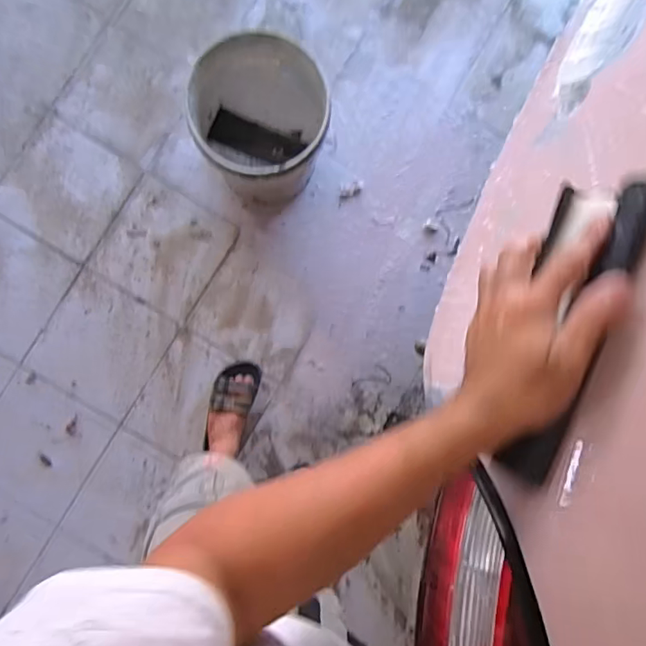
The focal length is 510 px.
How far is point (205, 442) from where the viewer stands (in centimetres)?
127.8

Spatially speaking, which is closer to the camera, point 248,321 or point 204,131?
point 204,131

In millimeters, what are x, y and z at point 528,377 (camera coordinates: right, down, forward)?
(136, 36, 336)

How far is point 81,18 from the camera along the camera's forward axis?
1358mm

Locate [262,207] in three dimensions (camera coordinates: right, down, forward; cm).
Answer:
(-15.8, -30.3, 133.9)

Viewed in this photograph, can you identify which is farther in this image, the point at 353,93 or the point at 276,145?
the point at 353,93

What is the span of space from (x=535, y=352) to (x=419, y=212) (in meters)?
1.089

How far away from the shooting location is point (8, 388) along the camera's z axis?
1.289 meters

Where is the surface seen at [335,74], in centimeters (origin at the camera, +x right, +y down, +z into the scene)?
(3.4, -67.5, 138.8)

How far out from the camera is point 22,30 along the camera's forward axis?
4.414ft

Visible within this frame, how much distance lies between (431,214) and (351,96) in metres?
0.393

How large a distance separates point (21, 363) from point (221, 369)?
50.6cm

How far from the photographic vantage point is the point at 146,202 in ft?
4.408

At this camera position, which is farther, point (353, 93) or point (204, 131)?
point (353, 93)

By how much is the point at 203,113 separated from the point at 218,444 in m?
0.773

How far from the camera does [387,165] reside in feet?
4.541

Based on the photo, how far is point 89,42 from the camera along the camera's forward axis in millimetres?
1354

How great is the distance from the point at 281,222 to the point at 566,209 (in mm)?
995

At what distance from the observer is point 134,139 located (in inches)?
52.83

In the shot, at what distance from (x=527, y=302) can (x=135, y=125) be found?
1.280m

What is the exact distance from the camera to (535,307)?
1.143 ft
